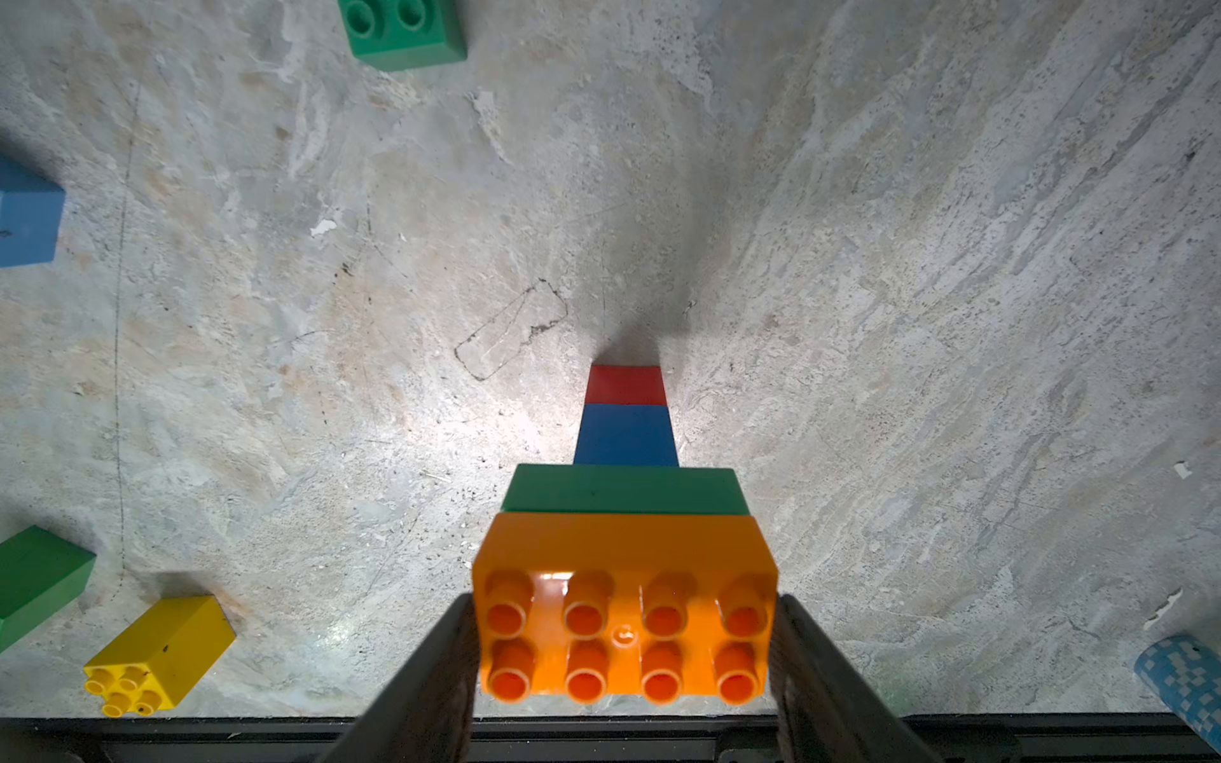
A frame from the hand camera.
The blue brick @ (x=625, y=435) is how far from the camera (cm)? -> 15.2 centimetres or so.
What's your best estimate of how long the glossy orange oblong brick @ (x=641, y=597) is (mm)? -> It's about 61 millimetres long.
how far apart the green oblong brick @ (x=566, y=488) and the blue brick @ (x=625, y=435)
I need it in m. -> Approximately 0.046 metres.
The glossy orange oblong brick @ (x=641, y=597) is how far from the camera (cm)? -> I'd say 8.8 centimetres.
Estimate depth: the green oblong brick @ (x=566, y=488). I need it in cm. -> Estimated at 10.9 centimetres.
